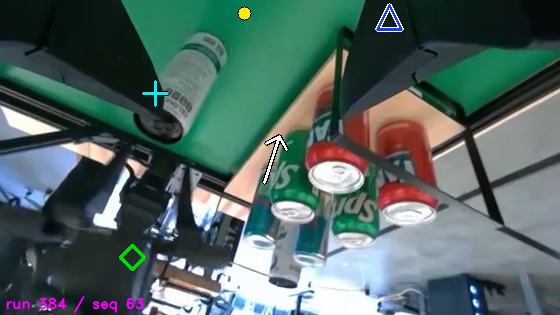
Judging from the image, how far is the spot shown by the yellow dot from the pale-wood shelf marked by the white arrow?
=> 7.1 in
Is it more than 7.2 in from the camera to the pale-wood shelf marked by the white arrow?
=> Yep
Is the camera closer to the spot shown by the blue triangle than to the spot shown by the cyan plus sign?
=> Yep
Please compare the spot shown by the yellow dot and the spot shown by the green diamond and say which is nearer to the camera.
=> The spot shown by the green diamond
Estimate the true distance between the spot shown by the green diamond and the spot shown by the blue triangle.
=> 10.4 in
